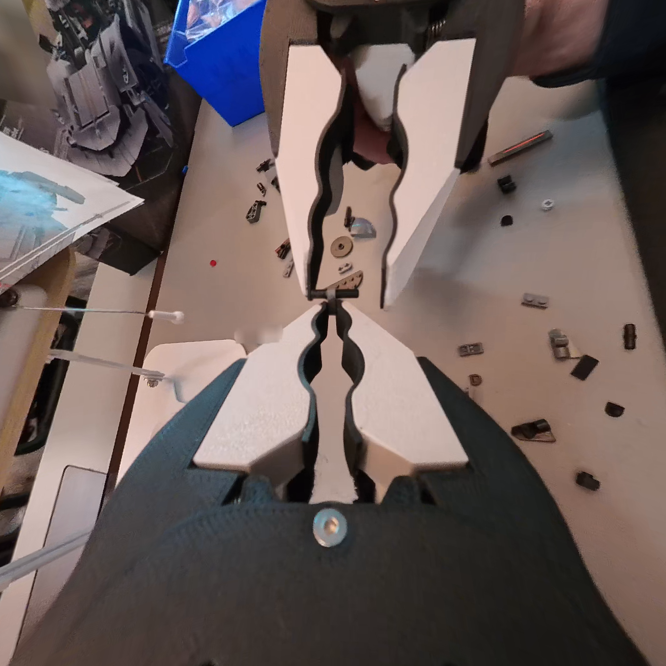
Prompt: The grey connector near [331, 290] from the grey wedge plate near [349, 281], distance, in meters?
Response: Around 0.142m.

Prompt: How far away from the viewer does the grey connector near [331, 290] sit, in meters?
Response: 0.139m, roughly.

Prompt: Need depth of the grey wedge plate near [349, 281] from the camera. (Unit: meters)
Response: The camera is 0.276m from the grey wedge plate near [349, 281].

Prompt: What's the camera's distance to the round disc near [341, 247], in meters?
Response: 0.289m.

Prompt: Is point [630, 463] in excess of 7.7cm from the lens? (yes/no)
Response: Yes

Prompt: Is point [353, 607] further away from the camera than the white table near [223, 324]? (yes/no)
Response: No

